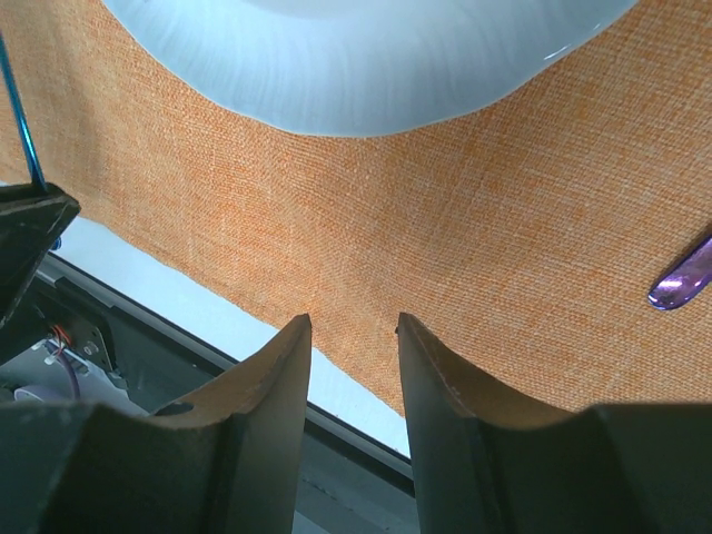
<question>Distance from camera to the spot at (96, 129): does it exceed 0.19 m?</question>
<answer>yep</answer>
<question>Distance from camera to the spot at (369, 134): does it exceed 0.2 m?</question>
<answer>nope</answer>
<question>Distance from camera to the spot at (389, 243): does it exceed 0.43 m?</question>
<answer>nope</answer>
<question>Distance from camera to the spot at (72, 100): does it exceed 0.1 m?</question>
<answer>yep</answer>
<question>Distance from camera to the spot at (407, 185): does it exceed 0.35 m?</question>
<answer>nope</answer>
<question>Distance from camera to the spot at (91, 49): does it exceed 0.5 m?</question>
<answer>nope</answer>
